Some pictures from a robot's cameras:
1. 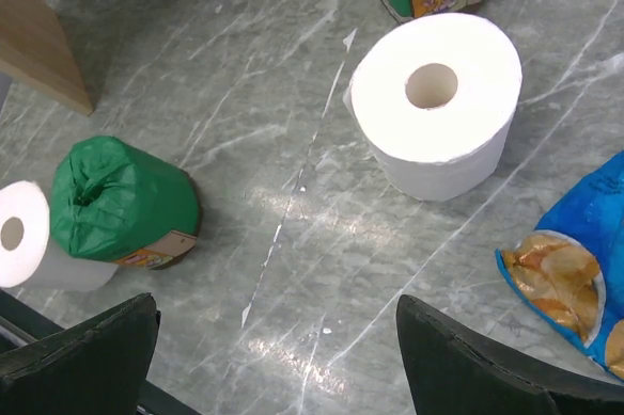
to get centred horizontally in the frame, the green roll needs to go right.
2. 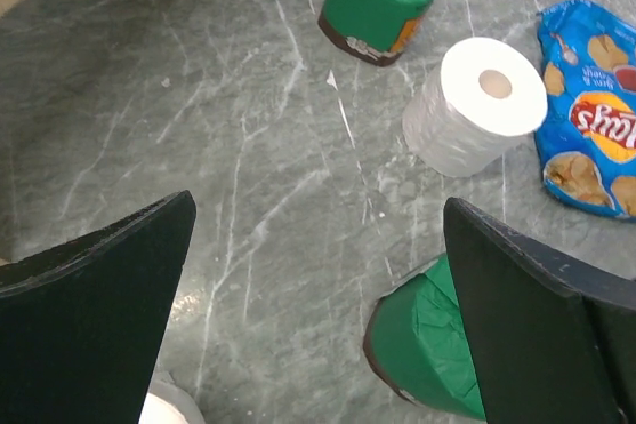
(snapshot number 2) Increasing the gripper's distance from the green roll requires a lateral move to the left.
